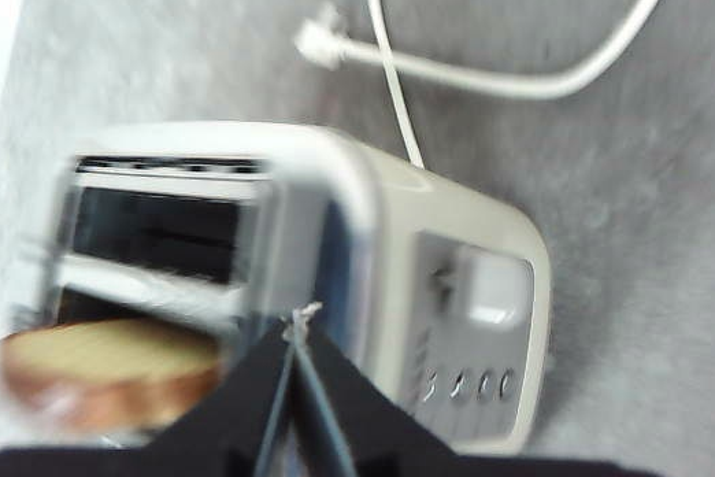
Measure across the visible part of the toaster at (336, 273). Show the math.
Actual size ≈ 27.5 cm
Opposite edges: (54, 195), (547, 332)
Size in pixels = √((547 − 54)² + (332 − 195)²) = 512 px
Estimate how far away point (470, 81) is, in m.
0.40
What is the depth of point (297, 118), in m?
0.50
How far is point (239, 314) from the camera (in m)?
0.24
